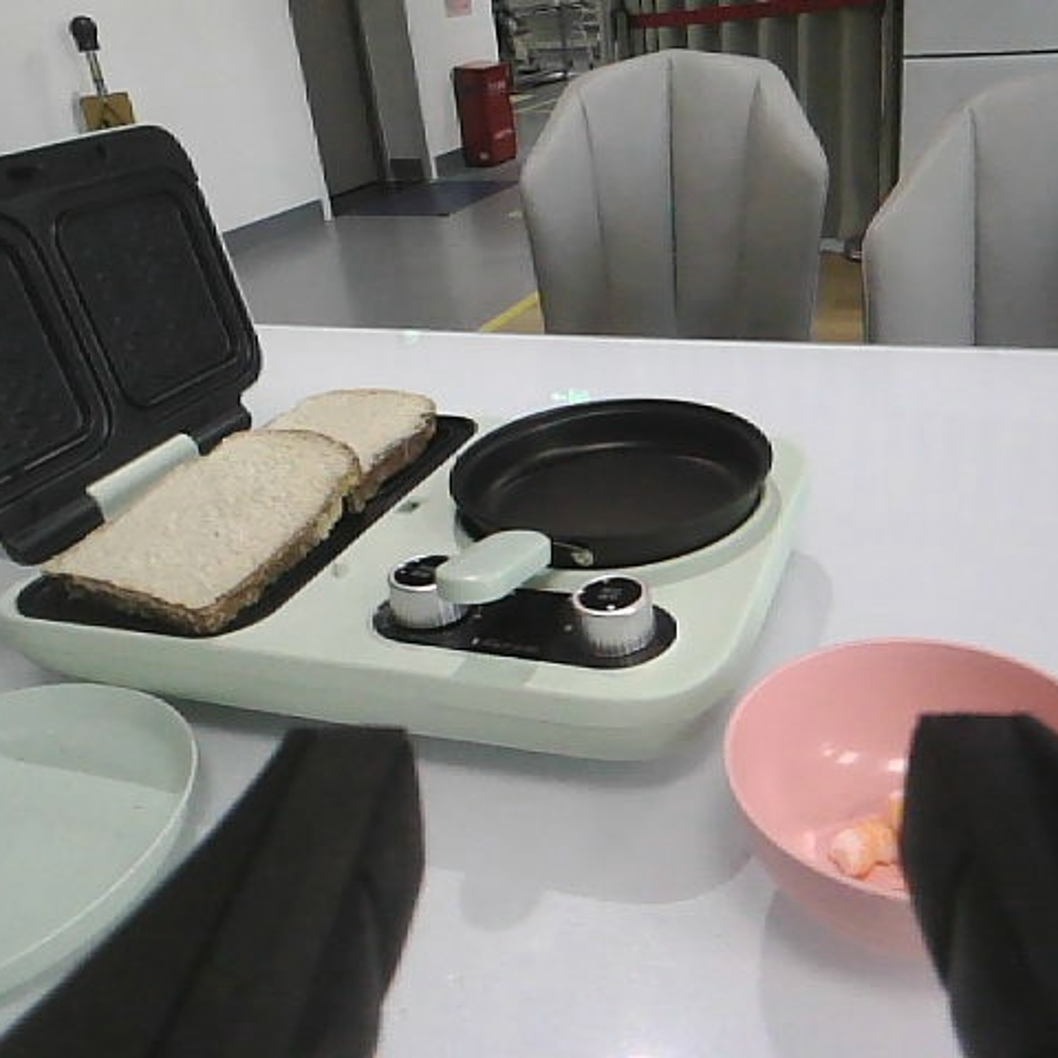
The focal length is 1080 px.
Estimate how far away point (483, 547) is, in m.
0.437
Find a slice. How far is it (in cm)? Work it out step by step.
Location: (197, 549)
Edges: (118, 607), (339, 443)
Size in the image = √((339 − 118)² + (607 − 443)²) = 275 px
Physical size ≈ 13.2 cm
Depth = focal length × physical size ÷ size in the image = 1080 × 13.2 ÷ 275 = 51.8 cm
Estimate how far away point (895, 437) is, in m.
0.738
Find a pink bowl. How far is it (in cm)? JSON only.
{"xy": [821, 737], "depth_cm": 41.2}
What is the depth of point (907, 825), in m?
0.104
